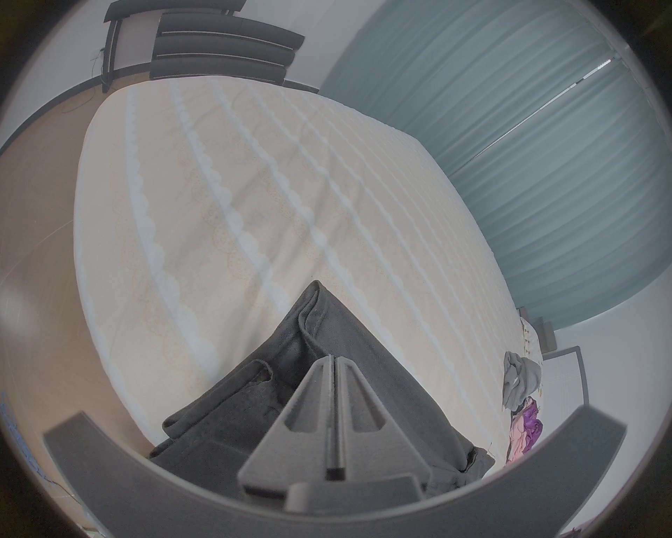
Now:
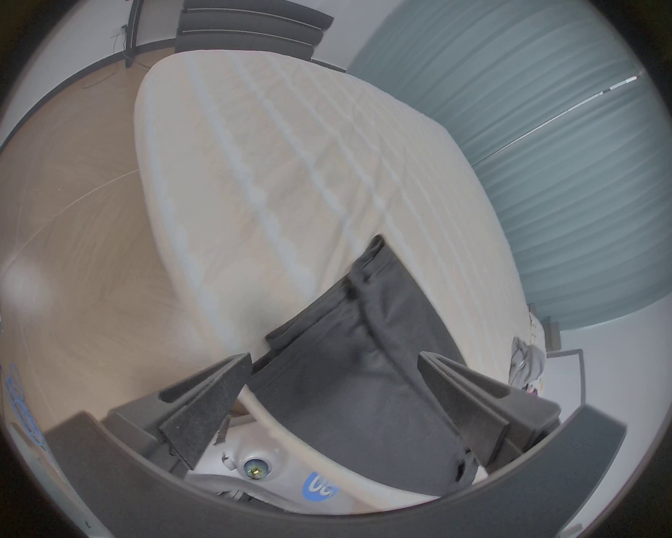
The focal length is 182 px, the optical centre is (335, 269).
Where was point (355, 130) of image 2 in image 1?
[298, 152]
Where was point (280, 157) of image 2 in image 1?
[190, 202]
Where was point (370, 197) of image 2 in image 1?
[306, 233]
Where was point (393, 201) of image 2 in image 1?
[341, 233]
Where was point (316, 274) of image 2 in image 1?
[222, 346]
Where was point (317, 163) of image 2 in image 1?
[237, 200]
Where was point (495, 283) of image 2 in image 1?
[479, 301]
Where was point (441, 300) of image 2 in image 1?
[406, 345]
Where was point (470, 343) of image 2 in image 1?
[449, 382]
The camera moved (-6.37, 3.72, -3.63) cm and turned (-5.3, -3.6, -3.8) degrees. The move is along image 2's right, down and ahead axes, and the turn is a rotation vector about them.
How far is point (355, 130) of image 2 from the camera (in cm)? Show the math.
In image 1: (298, 152)
Lens distortion: too large to triangulate
Depth ≈ 27.1 cm
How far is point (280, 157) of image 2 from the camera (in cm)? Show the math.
In image 1: (190, 202)
Lens distortion: too large to triangulate
Depth ≈ 17.6 cm
